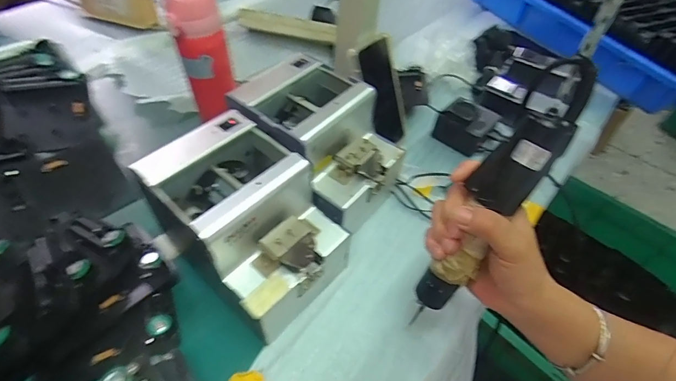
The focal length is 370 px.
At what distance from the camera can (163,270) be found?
410 millimetres

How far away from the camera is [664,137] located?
1732 mm

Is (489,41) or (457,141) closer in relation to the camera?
(457,141)

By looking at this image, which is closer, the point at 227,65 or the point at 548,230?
the point at 227,65

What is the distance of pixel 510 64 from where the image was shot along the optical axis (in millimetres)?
691

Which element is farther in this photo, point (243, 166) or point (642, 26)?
point (642, 26)

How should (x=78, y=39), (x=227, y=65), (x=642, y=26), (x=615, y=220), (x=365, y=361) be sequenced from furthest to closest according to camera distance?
(x=615, y=220) > (x=78, y=39) > (x=642, y=26) > (x=227, y=65) > (x=365, y=361)

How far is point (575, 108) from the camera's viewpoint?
275mm

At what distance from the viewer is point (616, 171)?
1.574 m

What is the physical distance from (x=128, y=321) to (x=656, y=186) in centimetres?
191.2

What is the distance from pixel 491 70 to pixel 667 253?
58.7cm

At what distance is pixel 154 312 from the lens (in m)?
0.385

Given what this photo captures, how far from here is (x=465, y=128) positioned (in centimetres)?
55.1

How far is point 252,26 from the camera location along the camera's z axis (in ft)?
2.540

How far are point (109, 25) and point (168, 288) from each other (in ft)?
2.142

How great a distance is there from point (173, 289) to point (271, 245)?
15.4 centimetres

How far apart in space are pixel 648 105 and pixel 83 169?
3.152 feet

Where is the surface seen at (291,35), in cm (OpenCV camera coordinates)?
(-9.6, -32.0, 76.0)

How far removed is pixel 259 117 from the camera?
39.8cm

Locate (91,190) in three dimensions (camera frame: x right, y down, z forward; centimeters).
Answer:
(-33.2, 0.0, 49.3)

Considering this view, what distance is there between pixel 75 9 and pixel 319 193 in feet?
2.567

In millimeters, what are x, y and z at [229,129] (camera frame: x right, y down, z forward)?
(-113, -63, 382)

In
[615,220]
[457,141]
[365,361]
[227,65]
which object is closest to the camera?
[365,361]
